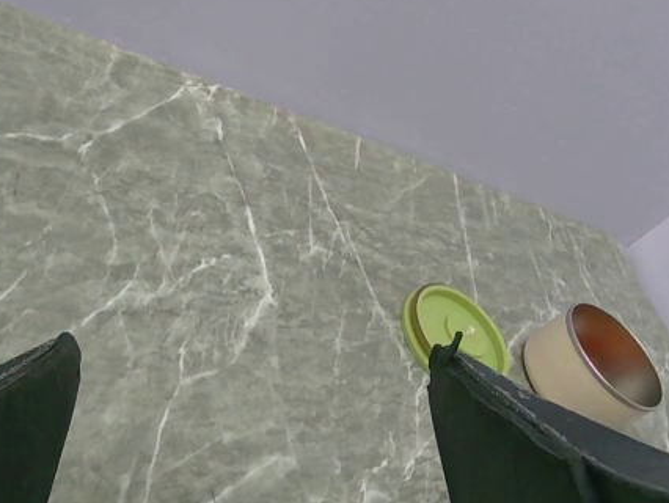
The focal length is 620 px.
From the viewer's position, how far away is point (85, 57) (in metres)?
0.530

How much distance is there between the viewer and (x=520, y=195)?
0.862 meters

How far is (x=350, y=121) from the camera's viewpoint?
2.315ft

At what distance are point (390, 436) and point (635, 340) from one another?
1.024 feet

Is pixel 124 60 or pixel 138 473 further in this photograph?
pixel 124 60

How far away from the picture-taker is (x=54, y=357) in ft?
0.424

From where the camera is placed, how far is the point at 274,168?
23.02 inches

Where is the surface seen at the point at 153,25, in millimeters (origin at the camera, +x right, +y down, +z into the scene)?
(-169, -210, 568)

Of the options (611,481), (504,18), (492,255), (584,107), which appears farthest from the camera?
(584,107)

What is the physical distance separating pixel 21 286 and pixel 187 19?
1.065ft

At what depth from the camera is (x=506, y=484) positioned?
10.0cm

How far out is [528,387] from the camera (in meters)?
0.591

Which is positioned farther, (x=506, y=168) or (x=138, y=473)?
(x=506, y=168)

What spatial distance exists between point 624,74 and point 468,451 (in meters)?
0.729

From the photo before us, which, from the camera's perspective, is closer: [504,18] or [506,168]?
[504,18]

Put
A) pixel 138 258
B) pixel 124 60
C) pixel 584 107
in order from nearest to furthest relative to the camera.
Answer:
pixel 138 258
pixel 124 60
pixel 584 107

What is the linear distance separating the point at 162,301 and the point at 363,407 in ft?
0.551

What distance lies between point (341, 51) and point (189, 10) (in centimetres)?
15.8

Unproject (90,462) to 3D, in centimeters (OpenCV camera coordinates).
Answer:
(-13.2, 11.4, 31.6)

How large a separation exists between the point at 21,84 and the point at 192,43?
0.179 m

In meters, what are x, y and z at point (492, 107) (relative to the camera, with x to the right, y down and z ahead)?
(0.180, -0.164, 0.734)

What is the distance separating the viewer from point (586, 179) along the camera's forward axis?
2.836 feet

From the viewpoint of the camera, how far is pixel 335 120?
0.699 metres
